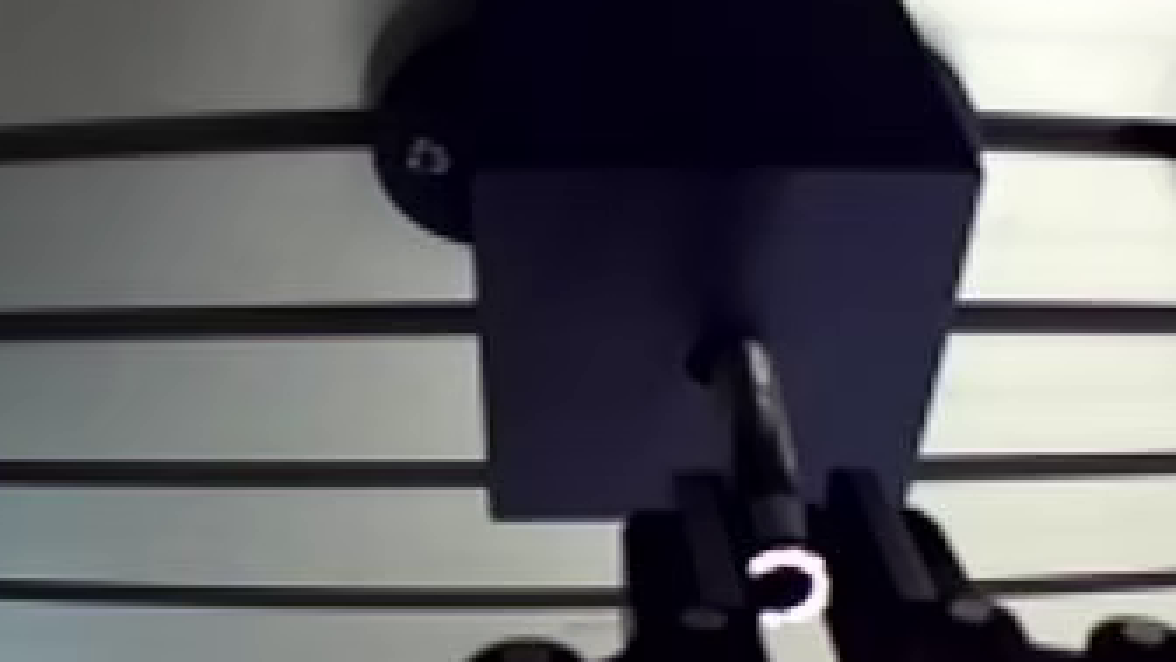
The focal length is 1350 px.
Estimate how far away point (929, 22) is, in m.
0.244
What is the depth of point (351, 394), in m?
0.313
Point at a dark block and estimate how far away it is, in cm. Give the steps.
Pixel: (708, 246)
Edges: (456, 238), (971, 238)
Size in the image = 971 − 456 = 515 px
True size ≈ 7.7 cm
Distance = focal length × true size ÷ size in the image = 1350 × 7.7 ÷ 515 = 20.2 cm
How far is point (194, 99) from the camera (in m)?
0.257
